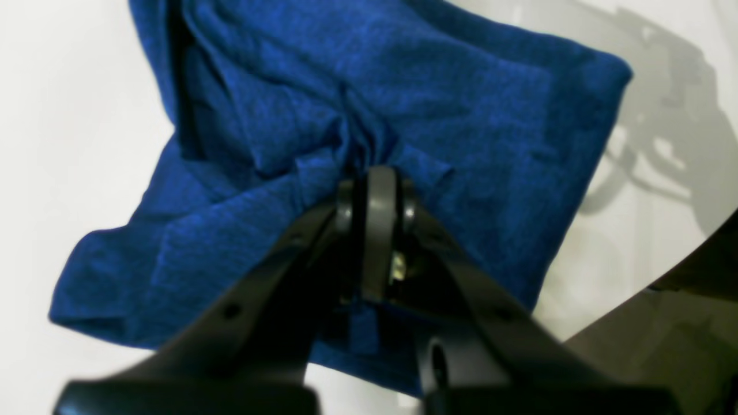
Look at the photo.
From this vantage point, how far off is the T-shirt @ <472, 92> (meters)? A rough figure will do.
0.14
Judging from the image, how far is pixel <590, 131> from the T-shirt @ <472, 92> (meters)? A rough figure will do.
0.06
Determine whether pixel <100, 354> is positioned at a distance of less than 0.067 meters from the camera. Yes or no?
no
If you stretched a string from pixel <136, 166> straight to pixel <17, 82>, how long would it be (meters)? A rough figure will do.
0.07
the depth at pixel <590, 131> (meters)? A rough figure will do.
0.15
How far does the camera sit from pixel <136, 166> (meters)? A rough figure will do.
0.15
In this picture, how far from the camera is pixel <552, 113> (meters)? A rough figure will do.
0.14
